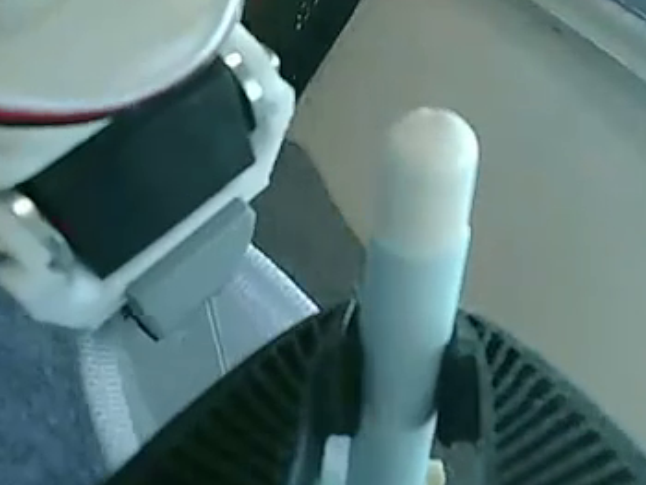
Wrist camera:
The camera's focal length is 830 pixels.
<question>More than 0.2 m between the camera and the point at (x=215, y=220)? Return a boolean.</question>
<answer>false</answer>
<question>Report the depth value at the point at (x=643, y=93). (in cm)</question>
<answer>around 51.7 cm</answer>
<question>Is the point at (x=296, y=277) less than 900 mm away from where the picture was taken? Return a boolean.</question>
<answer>true</answer>
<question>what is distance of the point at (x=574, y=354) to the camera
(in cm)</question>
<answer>around 53.5 cm</answer>
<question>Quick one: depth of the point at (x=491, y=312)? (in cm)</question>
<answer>around 58.7 cm</answer>
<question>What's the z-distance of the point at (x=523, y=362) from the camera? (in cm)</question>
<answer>around 11.2 cm</answer>
